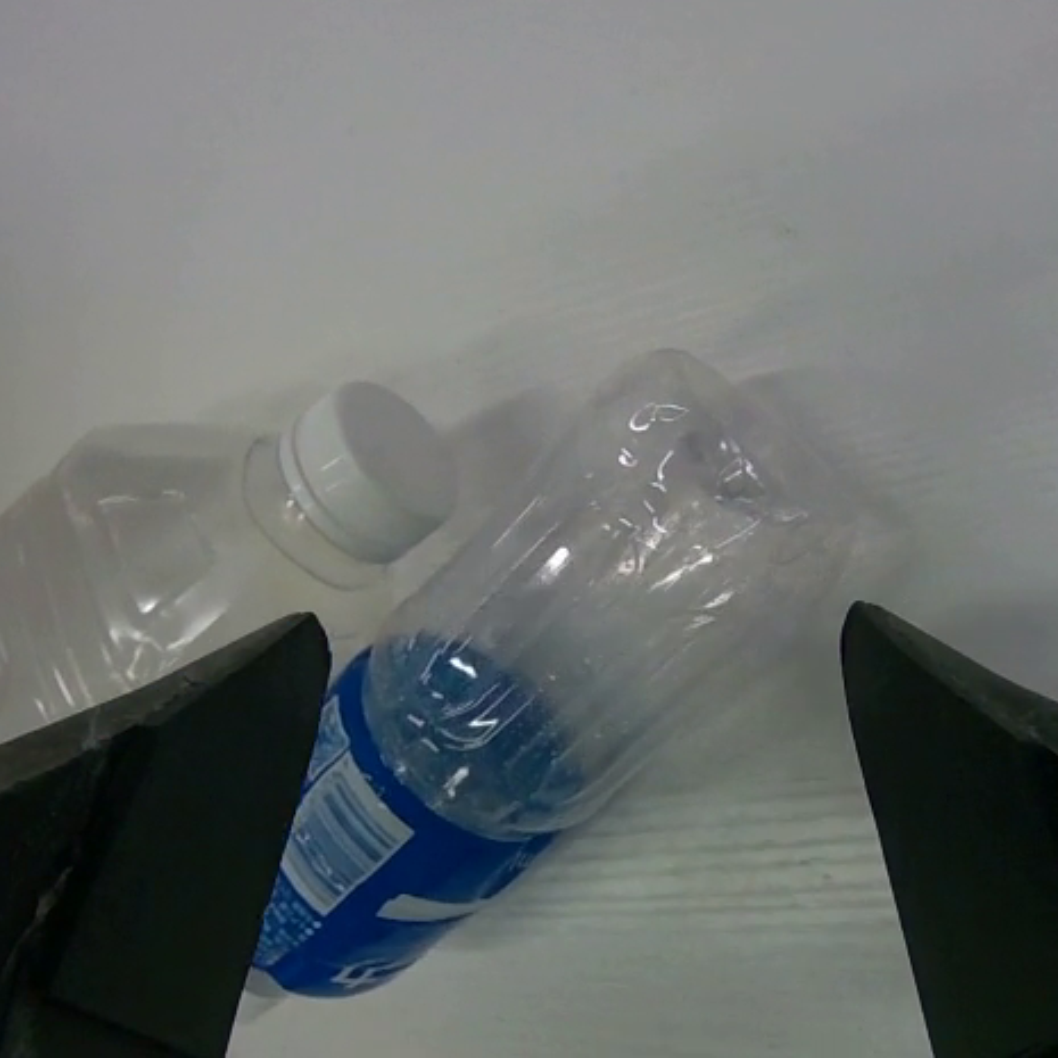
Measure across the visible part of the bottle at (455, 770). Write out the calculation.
Real size ≈ 18.7 cm
Edge pixels: (249, 993), (779, 423)
Size in the image = sqrt((779 - 249)^2 + (993 - 423)^2) = 778 px
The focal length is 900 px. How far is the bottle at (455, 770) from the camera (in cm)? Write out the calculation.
Depth = focal length * real size / size in the image = 900 * 18.7 / 778 = 21.6 cm
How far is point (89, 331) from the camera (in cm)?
31.8
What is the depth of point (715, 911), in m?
0.211
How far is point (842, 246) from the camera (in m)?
0.202
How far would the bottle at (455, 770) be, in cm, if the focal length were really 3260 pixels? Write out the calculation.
Depth = focal length * real size / size in the image = 3260 * 18.7 / 778 = 78.4 cm
